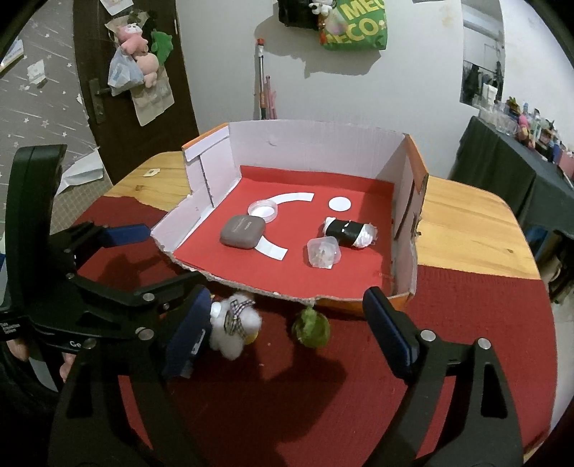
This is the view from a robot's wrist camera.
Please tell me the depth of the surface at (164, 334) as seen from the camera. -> 0.07 m.
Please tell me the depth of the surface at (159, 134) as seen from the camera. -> 1.17 m.
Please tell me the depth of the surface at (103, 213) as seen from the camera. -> 0.38 m.
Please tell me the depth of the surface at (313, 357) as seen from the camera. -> 0.17 m.
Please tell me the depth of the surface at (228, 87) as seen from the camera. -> 1.21 m.
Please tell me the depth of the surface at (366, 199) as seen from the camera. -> 0.31 m.
